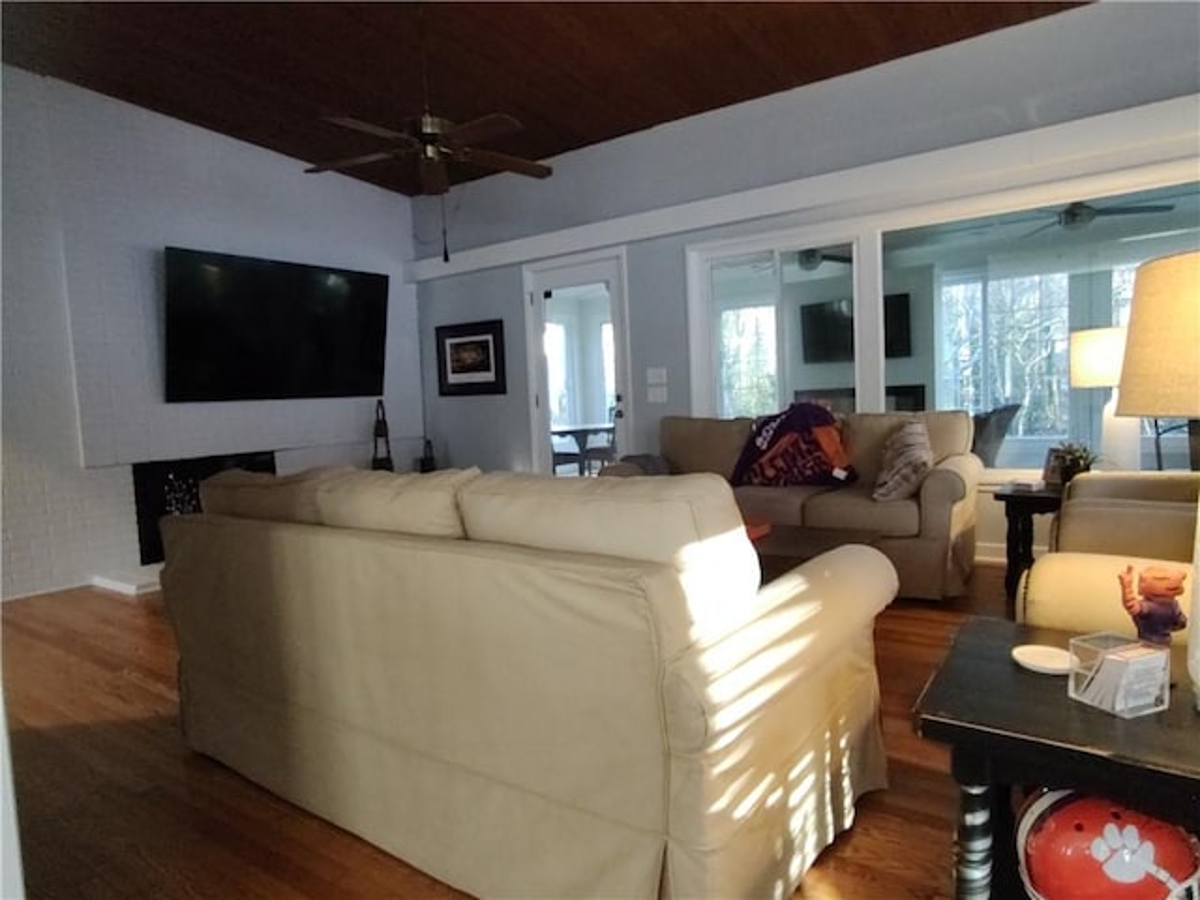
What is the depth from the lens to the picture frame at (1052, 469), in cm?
351.5
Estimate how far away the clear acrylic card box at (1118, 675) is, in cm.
116.3
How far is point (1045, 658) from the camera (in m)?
1.338
